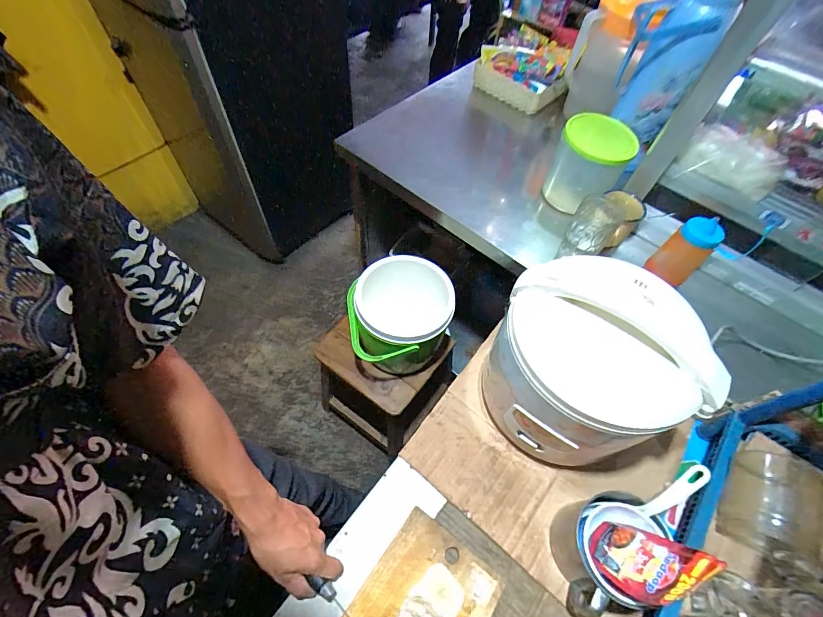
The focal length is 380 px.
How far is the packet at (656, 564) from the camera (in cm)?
44.1
